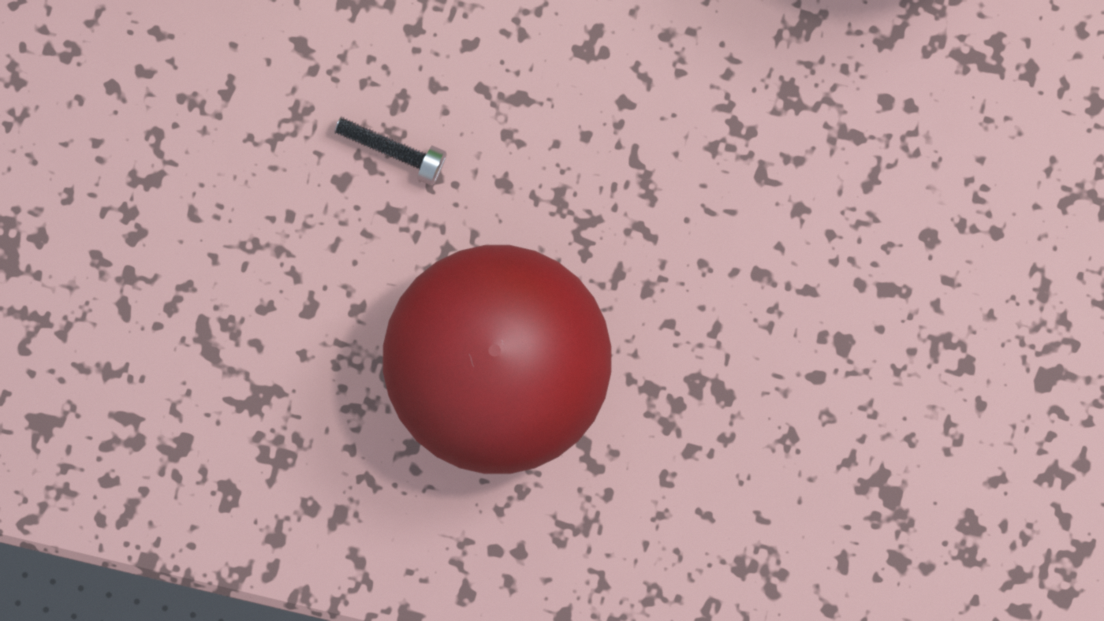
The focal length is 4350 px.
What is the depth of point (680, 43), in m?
1.108
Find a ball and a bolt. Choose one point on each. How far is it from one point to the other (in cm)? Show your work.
Ball: pixel (497, 359), depth: about 104.4 cm
Bolt: pixel (395, 149), depth: about 109.9 cm
Difference in the image plane: about 5.9 cm
Depth difference = 109.9 - 104.4 = 5.5 cm
Straight-line distance = sqrt(difference in the image plane^2 + depth difference^2) = sqrt(5.9^2 + 5.5^2) = 8.1 cm
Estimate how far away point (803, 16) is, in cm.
110.8
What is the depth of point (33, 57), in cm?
110.9
